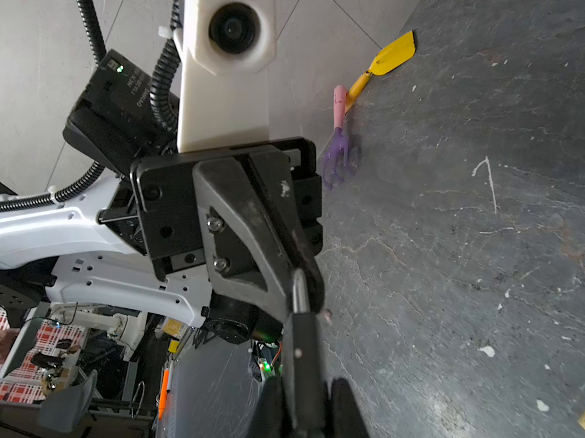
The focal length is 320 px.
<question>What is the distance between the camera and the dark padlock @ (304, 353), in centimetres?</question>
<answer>8.5 cm.</answer>
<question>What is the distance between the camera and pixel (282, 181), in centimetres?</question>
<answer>15.5 cm.</answer>
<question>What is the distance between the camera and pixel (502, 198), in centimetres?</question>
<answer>32.3 cm.</answer>
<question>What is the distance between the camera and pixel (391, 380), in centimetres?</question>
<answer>35.5 cm.</answer>
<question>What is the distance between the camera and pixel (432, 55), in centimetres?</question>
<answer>49.7 cm.</answer>
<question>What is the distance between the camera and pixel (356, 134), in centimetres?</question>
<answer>59.8 cm.</answer>
